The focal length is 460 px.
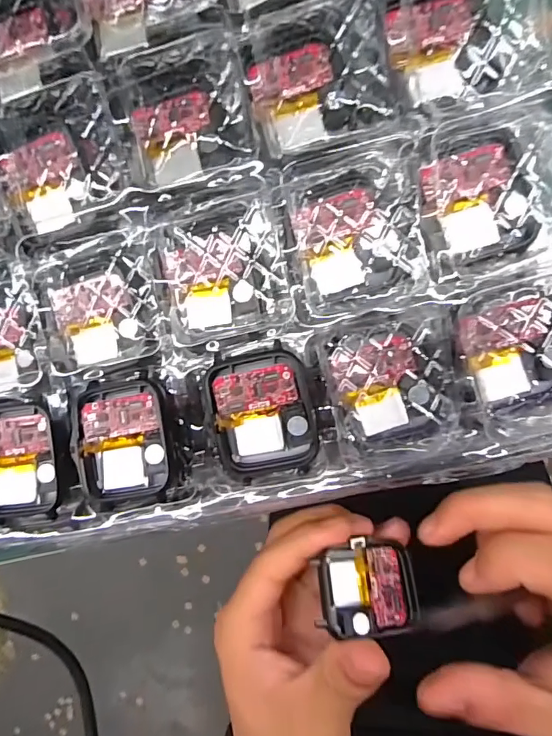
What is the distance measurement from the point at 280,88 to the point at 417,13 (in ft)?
0.175

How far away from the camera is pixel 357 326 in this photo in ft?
0.552

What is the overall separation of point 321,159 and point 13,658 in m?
1.325

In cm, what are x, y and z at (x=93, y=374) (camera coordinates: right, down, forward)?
(-6.9, 0.2, 17.5)

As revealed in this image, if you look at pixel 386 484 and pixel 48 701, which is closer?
pixel 386 484

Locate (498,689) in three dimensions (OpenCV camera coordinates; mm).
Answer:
(82, 119, 171)

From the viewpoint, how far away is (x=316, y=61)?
0.169 meters

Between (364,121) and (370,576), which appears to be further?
(370,576)

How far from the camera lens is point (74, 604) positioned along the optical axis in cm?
105.7

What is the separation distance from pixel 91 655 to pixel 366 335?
119.6 cm

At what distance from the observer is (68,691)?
41.44 inches

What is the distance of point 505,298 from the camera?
159 mm

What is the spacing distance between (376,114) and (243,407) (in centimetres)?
11.0

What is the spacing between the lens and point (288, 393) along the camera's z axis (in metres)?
0.169

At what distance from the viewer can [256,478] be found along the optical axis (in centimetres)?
17.6

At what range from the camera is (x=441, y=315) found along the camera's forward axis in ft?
0.534

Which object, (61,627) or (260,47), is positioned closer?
(260,47)

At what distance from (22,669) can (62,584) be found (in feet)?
0.718

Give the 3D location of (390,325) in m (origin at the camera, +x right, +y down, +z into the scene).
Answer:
(0.041, -0.015, 0.167)

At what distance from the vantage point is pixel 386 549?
20.6 cm

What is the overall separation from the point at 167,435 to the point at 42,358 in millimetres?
62

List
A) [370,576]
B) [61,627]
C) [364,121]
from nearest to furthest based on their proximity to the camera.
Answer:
[364,121] < [370,576] < [61,627]

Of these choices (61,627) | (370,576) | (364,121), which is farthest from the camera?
(61,627)
